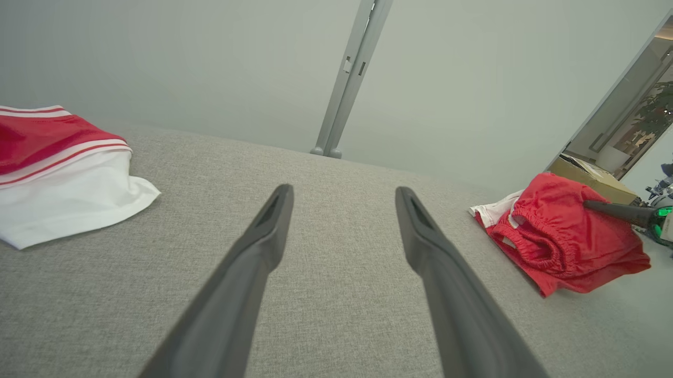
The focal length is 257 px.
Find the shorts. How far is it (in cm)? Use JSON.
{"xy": [557, 241], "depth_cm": 29.9}
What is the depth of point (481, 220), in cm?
37.7
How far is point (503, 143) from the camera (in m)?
0.81
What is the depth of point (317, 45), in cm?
54.4
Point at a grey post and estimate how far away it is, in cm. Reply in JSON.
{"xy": [341, 79], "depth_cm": 61.0}
